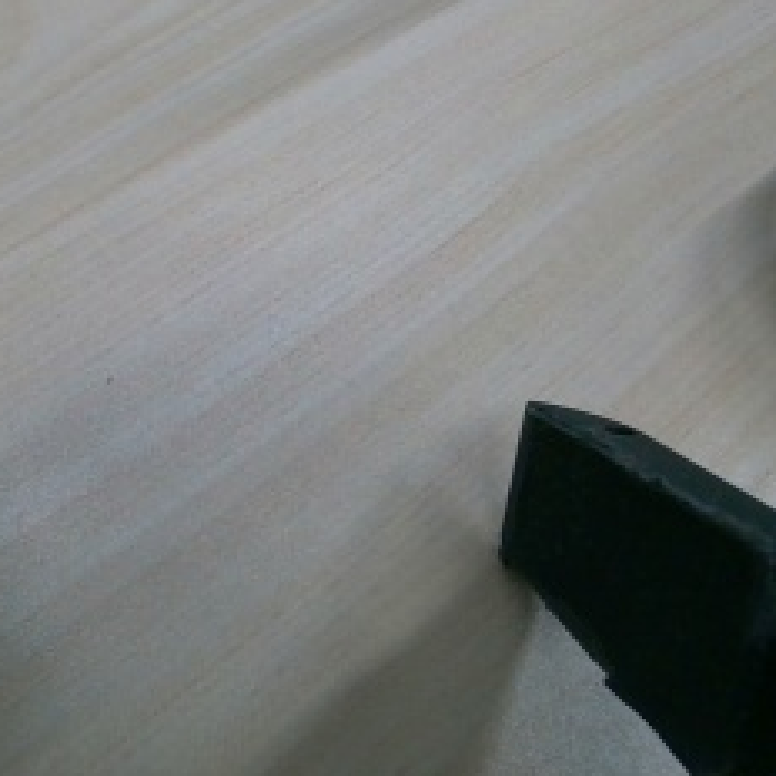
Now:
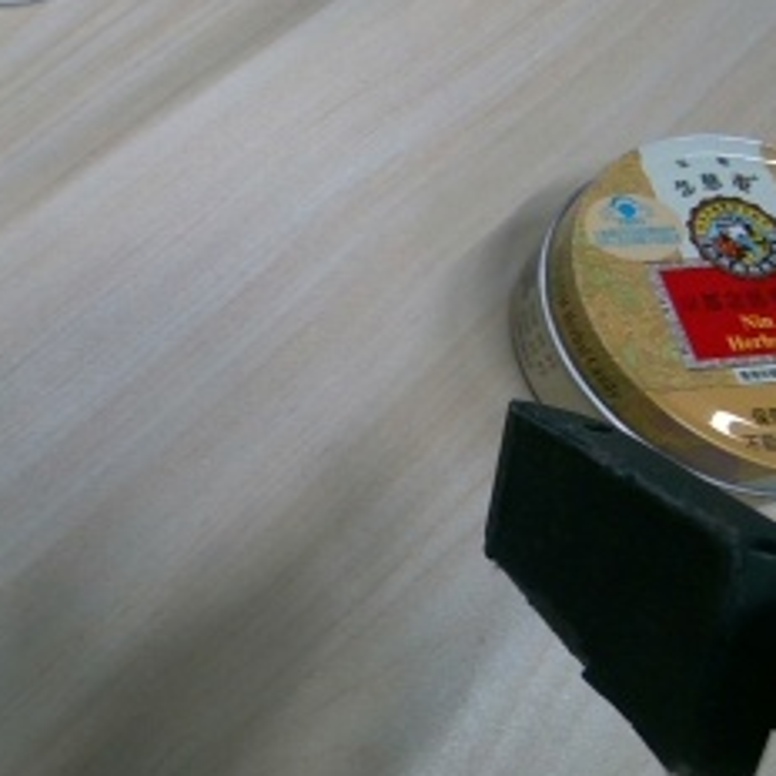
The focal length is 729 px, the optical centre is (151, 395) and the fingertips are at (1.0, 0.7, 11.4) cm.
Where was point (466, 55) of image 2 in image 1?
[688, 16]
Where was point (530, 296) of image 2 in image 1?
out of view
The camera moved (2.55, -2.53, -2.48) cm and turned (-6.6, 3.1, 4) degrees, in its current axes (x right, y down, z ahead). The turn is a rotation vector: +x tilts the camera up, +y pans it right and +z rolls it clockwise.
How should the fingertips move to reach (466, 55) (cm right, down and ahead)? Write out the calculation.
Same point in image 1: (688, 16)
Lens distortion: small
Corrected for the turn = (688, 16) rotated by (6.6, -3.1, -4) degrees = (634, -118)
Parallax in y = -118 - 55 = -173 px
Pixels from centre = -118 - 395 = -513 px
Depth = (focal length * move down - pixels from centre * move ahead) / parallax = (729 * (-2.53) - (-513) * (-2.48)) / (-173) = (-1844.37 - 1272.24) / (-173) = -3116.61 / (-173) = 18.0 cm
Right of the camera ~ 7.9 cm
Down from the camera ~ -8.5 cm
Offset = (right, down, depth) - fingertips = (7.9, -8.5, 18.0) - (1.0, 0.7, 11.4) = (6.9, -9.2, 6.6) cm
Between the fingers? no
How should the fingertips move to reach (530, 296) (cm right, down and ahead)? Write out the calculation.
Same point in image 1: out of view, so can't triangulate
Depth ~ 14.3 cm
Right of the camera = (x - centre x) * depth / focal length = (530 - 151) * 14.3 / 729 = 7.4 cm
Down from the camera = (y - centre y) * depth / focal length = (296 - 395) * 14.3 / 729 = -1.9 cm
Offset = (right, down, depth) - fingertips = (7.4, -1.9, 14.3) - (1.0, 0.7, 11.4) = (6.4, -2.6, 2.9) cm
Between the fingers? no
